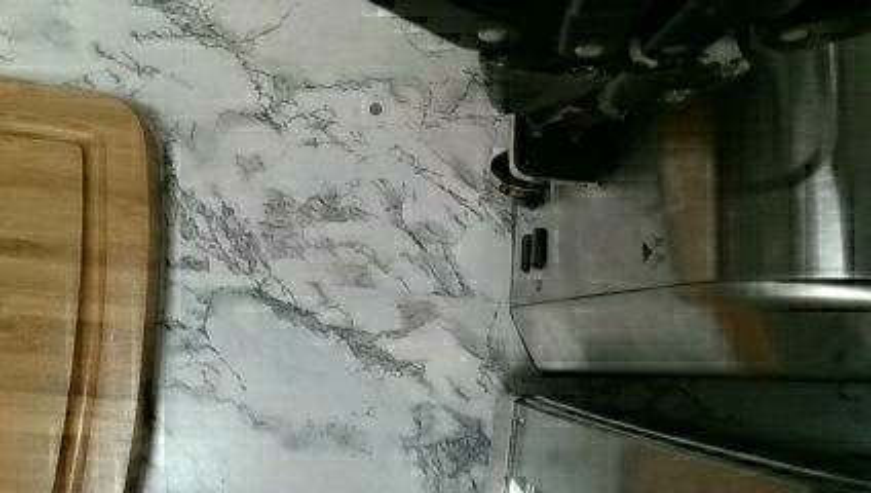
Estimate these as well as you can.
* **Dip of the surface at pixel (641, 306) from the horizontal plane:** 85 degrees
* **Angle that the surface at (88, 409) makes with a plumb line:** 88 degrees
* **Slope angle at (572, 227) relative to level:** 88 degrees
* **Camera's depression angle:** 78 degrees
